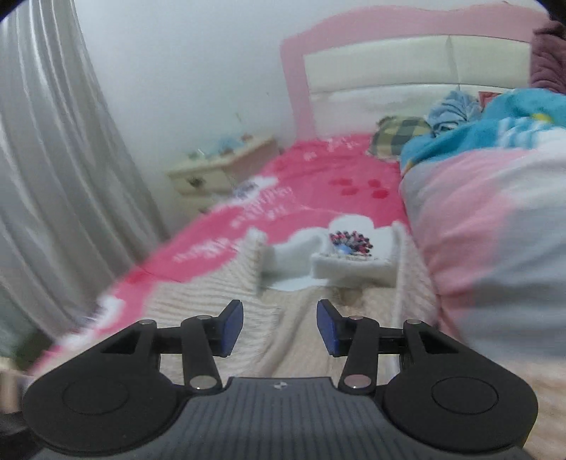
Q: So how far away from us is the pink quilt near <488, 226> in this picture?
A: Its depth is about 5.7 inches.
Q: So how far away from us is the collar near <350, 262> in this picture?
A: Its depth is about 12.7 inches.
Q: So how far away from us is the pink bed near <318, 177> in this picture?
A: Its depth is about 30.8 inches.
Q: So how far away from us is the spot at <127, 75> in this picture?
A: Its depth is about 43.4 inches.
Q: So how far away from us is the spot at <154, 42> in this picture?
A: Its depth is about 44.0 inches.
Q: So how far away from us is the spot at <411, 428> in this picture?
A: Its depth is about 1.6 inches.
